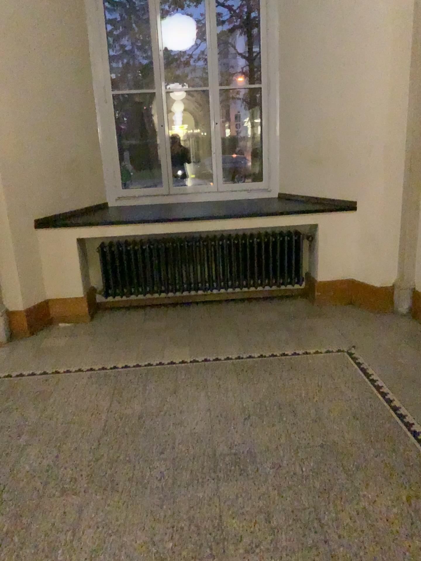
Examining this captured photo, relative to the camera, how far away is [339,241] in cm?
426

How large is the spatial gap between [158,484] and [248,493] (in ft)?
1.36

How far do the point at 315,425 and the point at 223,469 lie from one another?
608 mm

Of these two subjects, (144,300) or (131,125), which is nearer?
(144,300)

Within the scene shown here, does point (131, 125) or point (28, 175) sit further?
point (131, 125)

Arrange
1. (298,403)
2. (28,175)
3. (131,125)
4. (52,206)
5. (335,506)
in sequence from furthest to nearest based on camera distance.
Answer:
(131,125)
(52,206)
(28,175)
(298,403)
(335,506)

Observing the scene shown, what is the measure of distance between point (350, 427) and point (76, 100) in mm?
3738

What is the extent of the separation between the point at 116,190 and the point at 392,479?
12.5 feet

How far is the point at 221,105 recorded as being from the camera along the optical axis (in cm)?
479

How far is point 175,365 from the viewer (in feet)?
10.9

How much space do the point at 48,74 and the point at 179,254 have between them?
1920mm

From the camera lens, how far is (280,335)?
3.72 metres

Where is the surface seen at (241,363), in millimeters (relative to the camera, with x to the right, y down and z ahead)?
(223, 630, 3289)

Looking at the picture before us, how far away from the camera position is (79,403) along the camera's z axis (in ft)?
9.42

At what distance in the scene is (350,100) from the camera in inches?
156

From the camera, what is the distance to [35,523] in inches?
77.4

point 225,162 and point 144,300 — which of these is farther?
point 225,162

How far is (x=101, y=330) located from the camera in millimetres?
4020

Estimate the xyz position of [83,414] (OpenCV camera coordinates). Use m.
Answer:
(-0.74, 0.82, 2.75)

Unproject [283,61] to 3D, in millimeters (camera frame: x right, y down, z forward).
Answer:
(728, -2116, 4641)

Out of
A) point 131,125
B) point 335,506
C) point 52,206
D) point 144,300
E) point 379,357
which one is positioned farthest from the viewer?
point 131,125

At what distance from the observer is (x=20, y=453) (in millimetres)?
2424

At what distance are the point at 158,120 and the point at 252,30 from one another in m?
1.29
